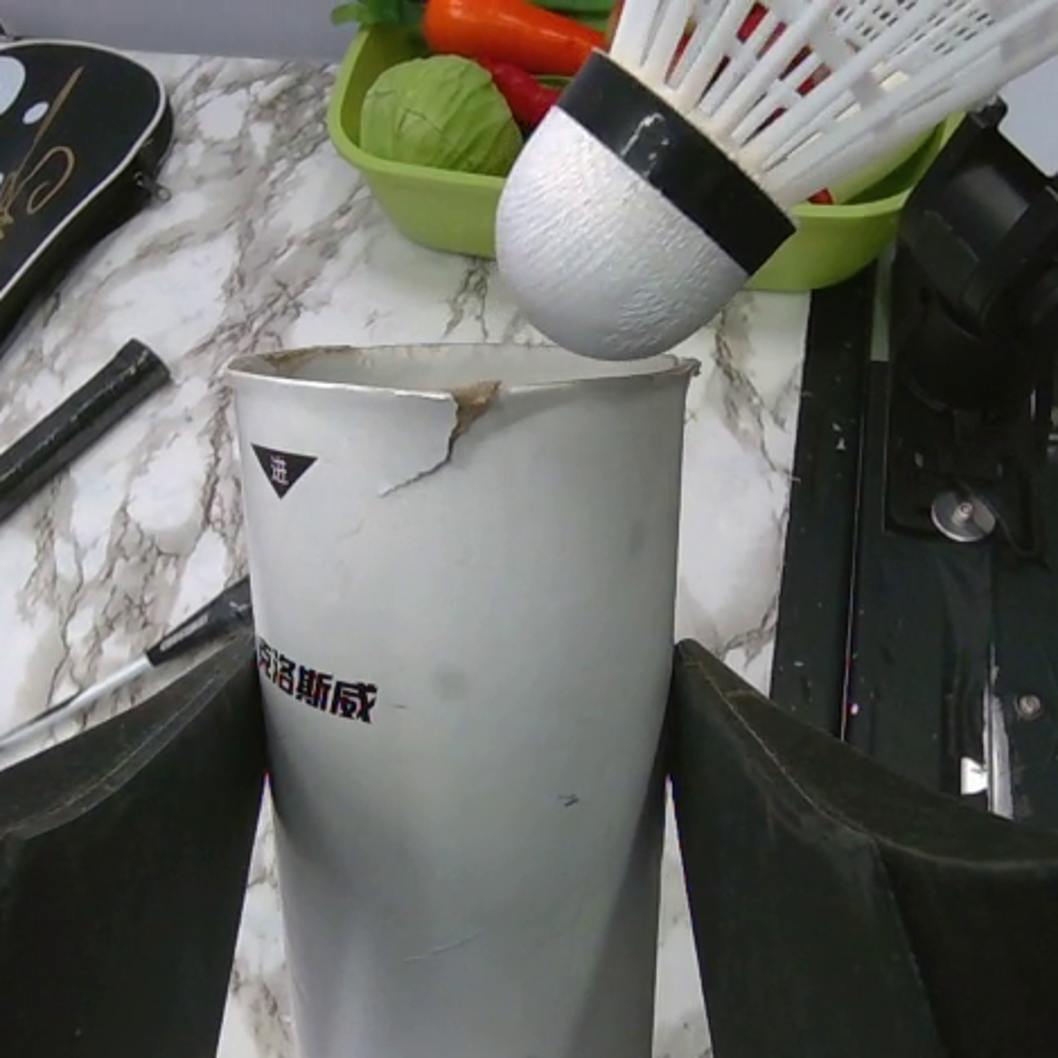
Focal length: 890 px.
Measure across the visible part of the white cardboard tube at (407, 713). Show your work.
True size ≈ 5.5 cm
Edge pixels: (267, 713), (662, 713)
Size in the image = 662 - 267 = 395 px
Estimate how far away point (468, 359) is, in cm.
15.5
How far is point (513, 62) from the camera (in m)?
0.558
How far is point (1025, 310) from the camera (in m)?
0.366
